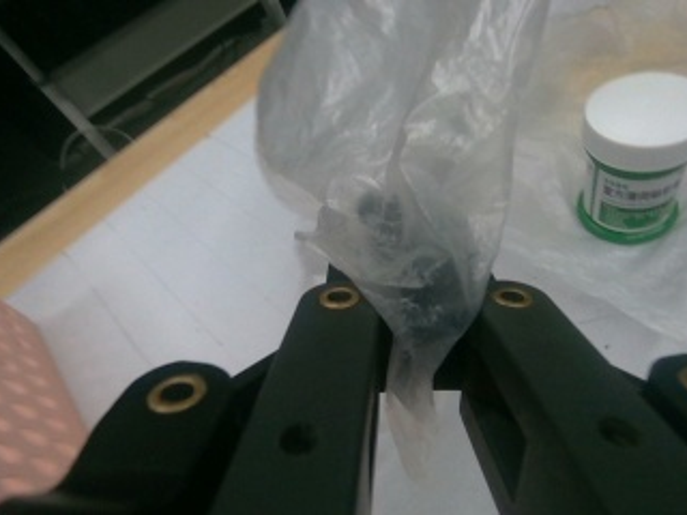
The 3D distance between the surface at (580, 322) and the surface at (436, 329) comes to 114 mm.
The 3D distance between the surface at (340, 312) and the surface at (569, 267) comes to 142 mm.
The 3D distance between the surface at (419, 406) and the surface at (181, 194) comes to 250 mm.
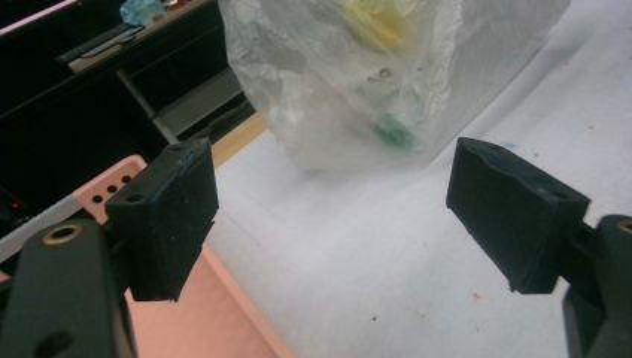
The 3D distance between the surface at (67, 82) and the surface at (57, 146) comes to 774 mm.
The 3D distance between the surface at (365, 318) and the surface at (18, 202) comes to 1879 mm.
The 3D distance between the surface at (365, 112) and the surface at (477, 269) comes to 151 mm.
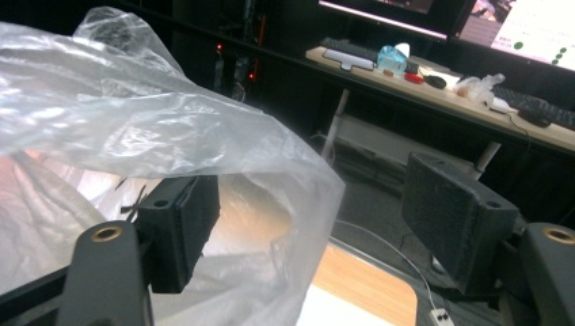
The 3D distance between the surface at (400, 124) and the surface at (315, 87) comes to 504 mm.
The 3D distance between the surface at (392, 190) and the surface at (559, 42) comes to 1005 mm.
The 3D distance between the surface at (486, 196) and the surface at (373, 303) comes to 390 mm.
